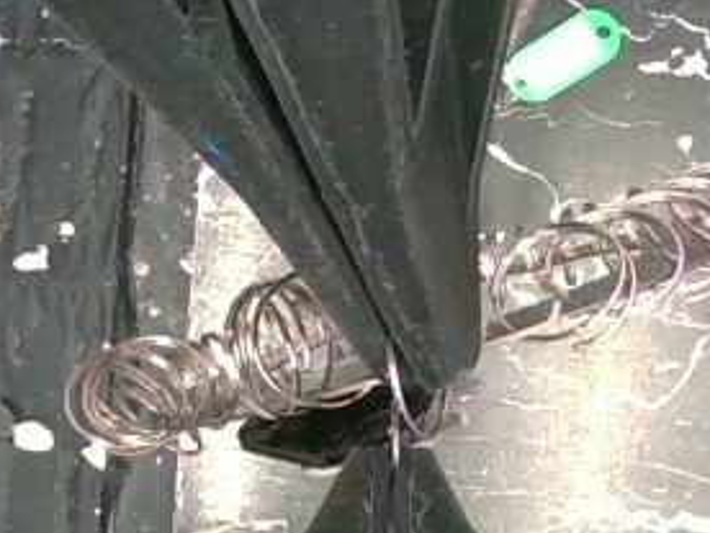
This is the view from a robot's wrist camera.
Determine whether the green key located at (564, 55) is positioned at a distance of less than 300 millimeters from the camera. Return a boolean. False
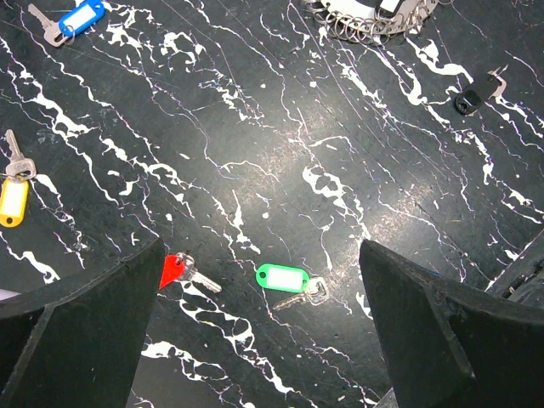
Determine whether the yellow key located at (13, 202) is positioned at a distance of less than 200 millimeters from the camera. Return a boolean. False
